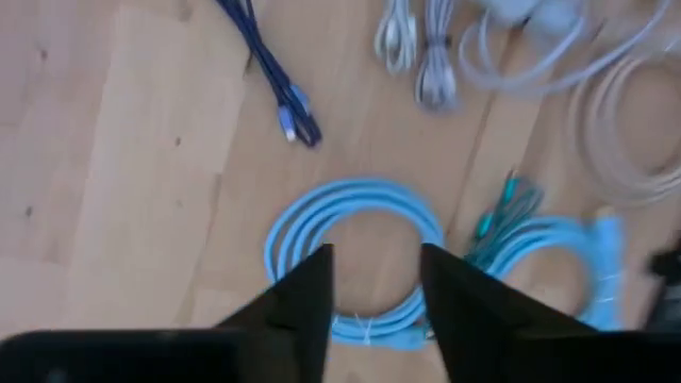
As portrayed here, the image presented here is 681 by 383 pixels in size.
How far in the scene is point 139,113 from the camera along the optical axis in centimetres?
24.4

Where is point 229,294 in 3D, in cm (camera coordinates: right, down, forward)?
(-9.2, 8.0, 27.7)

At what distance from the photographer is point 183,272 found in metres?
0.268

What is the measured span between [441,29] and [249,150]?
0.169 m

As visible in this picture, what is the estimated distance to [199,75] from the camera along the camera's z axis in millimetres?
246

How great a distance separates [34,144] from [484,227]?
13.57 inches

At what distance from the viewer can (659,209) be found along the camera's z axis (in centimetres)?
33.0

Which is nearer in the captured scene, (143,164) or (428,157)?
(143,164)

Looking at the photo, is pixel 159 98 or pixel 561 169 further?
pixel 561 169

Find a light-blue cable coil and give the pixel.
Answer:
(356,264)

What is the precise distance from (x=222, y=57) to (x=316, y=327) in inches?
8.98

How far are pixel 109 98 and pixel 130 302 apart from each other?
0.504 feet

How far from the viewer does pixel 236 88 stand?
0.824ft

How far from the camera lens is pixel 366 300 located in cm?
29.7

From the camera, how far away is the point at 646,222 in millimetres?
331

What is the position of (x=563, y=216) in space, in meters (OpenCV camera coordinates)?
(0.200, 0.019, 0.311)

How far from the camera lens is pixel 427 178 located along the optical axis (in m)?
0.286

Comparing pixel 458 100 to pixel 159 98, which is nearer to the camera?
pixel 159 98
